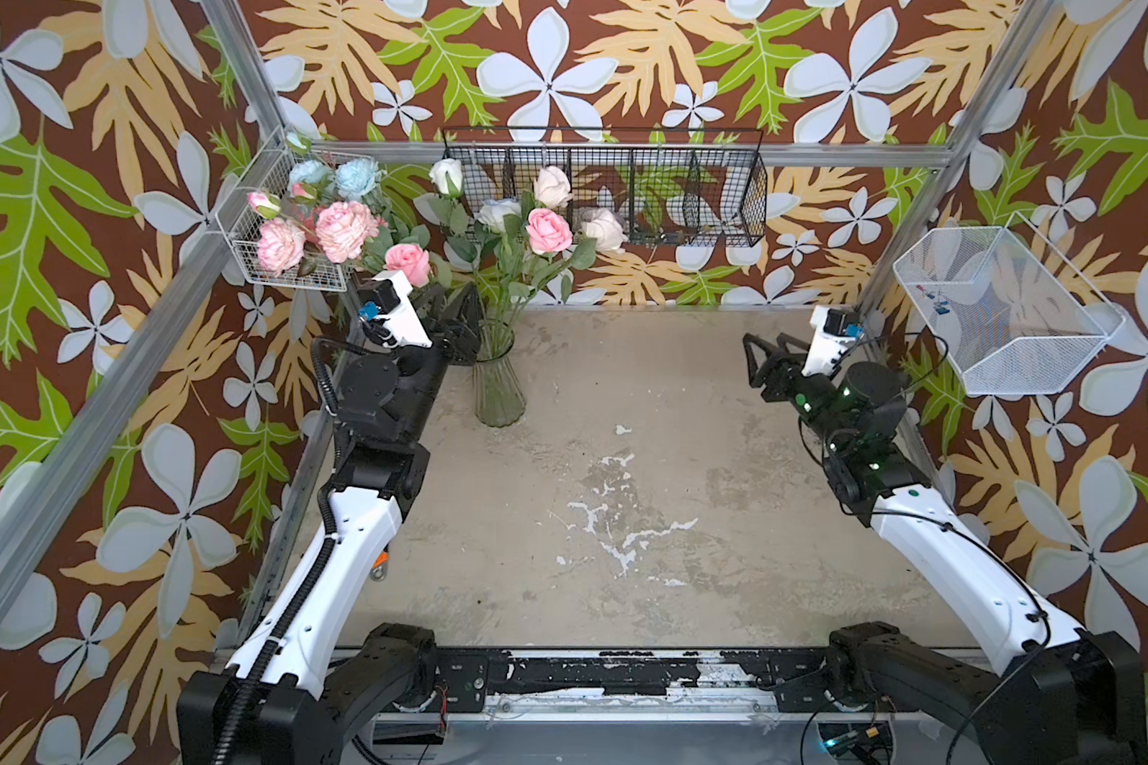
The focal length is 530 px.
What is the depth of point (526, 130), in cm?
93.8
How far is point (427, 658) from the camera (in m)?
0.664
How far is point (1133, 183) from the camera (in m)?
0.645
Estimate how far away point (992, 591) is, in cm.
45.8
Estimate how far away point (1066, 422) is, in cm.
73.6
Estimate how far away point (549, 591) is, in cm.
84.4
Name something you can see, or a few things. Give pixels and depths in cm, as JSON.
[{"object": "white mesh basket", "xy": [1009, 318], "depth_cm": 83.4}, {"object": "black mounting rail", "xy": [450, 679], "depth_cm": 75.4}, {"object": "bluish white rose", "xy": [492, 212], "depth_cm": 81.7}]
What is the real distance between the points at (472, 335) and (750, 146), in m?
0.632
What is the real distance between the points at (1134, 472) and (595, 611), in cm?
72.1
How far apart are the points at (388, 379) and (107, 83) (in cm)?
49.5
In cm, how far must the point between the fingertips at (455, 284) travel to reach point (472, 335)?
7.6
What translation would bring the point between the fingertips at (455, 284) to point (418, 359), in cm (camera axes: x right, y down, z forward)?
-2.6, 9.6, -7.0
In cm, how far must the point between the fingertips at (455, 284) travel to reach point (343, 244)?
13.7
